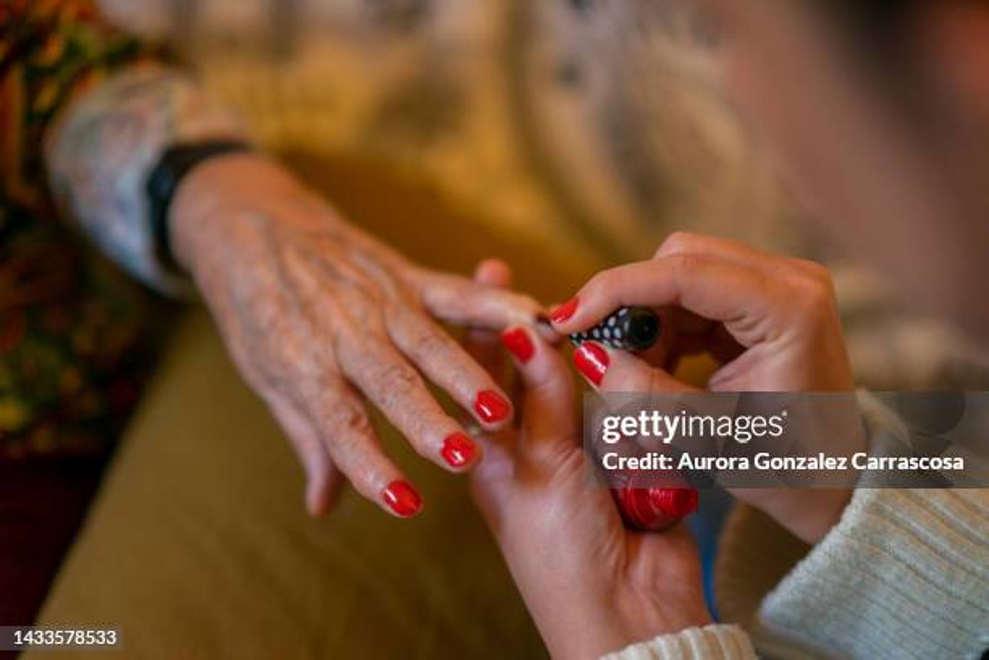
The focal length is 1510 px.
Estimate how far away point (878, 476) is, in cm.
56.2
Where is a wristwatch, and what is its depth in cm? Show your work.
Location: (172, 181)
Endpoints: (155, 256), (204, 141)
Span in the image = sqrt((204 - 155)**2 + (256 - 141)**2) = 125 px
Physical span ~ 6.0 cm
Depth = focal length * physical span / span in the image = 1510 * 6.0 / 125 = 72.5 cm
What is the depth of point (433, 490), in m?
0.661
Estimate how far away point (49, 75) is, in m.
0.734
